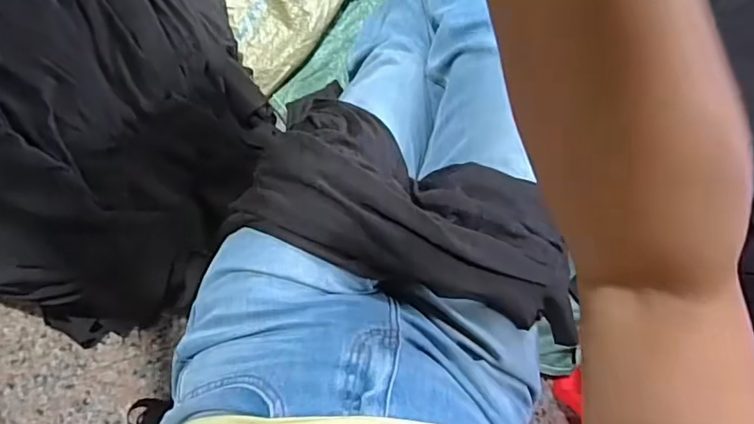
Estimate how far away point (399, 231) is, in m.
0.469
